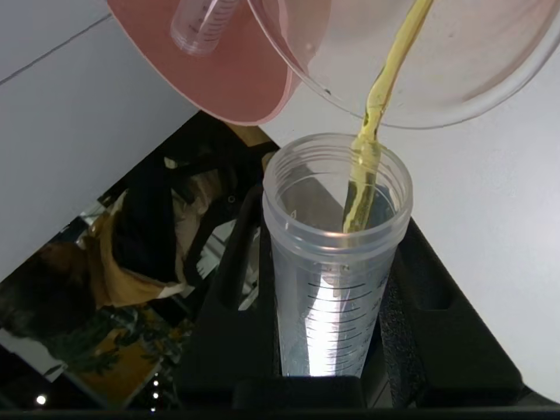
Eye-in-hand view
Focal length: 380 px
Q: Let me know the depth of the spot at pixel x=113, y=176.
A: 27.6 inches.
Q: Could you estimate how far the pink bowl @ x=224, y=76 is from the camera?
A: 9.6 inches.
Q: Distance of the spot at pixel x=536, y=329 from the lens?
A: 12.1 inches.
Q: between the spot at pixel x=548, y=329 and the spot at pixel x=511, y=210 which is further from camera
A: The spot at pixel x=548, y=329.
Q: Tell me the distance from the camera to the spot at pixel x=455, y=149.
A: 9.2 inches.
